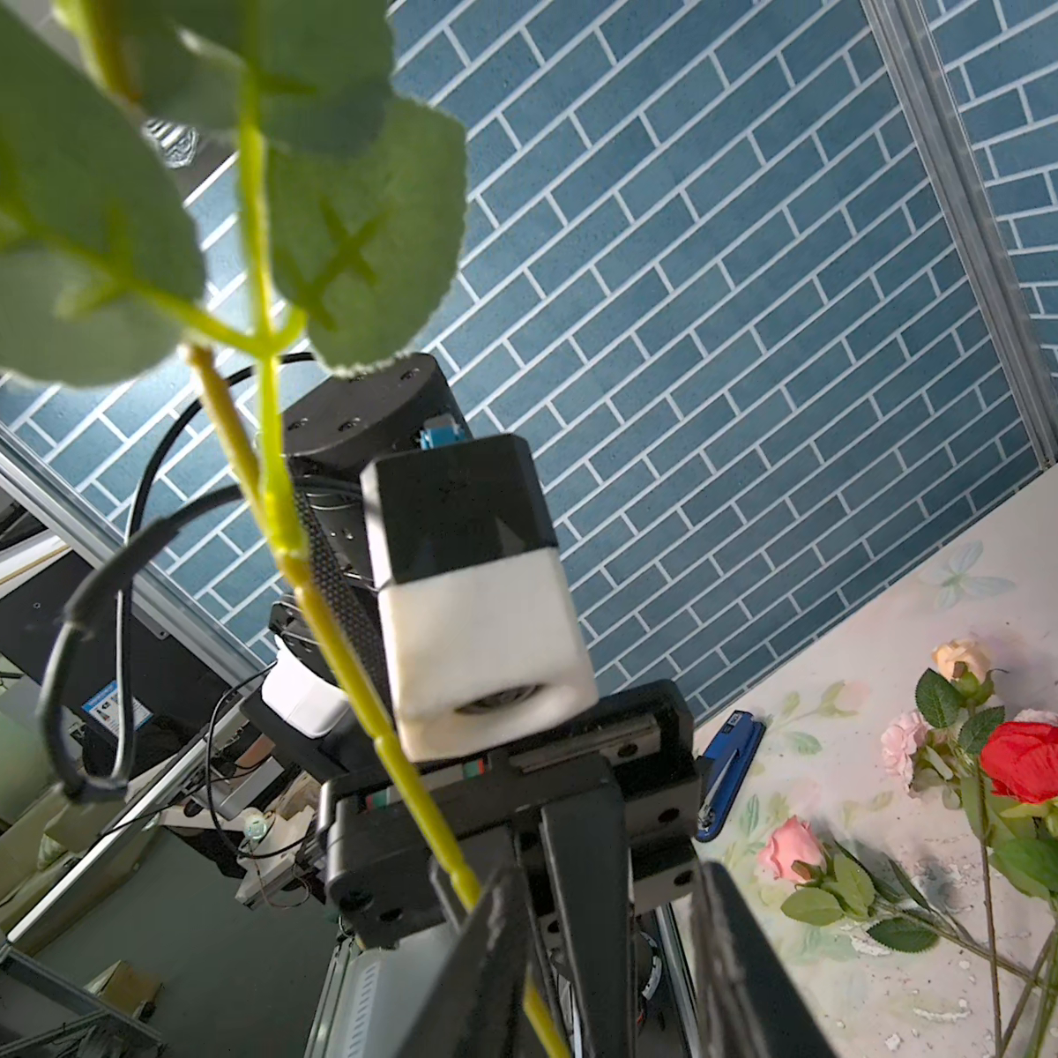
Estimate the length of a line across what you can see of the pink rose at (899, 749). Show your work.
Real size ≈ 5.9 cm
Edge pixels: (890, 773), (914, 712)
Size in pixels = √((914 − 890)² + (773 − 712)²) = 66 px
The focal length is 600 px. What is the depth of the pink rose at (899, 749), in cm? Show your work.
Depth = focal length × real size ÷ size in pixels = 600 × 5.9 ÷ 66 = 53.6 cm
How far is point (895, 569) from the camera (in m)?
0.866
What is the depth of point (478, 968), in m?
0.072
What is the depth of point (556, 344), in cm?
69.7
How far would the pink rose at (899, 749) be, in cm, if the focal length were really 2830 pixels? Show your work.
Depth = focal length × real size ÷ size in pixels = 2830 × 5.9 ÷ 66 = 253.0 cm
